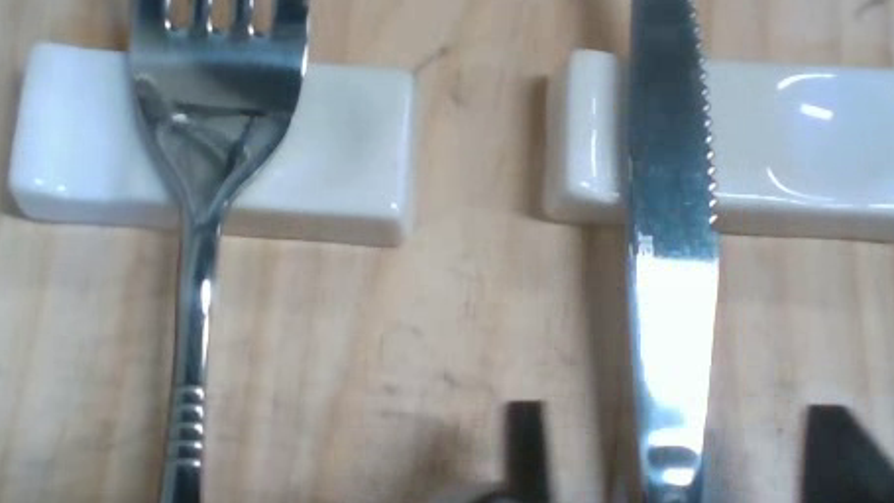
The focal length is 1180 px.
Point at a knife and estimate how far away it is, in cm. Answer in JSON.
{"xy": [667, 232], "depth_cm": 22.5}
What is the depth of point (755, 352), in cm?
23.7
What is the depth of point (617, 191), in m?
0.229
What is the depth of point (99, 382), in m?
0.227
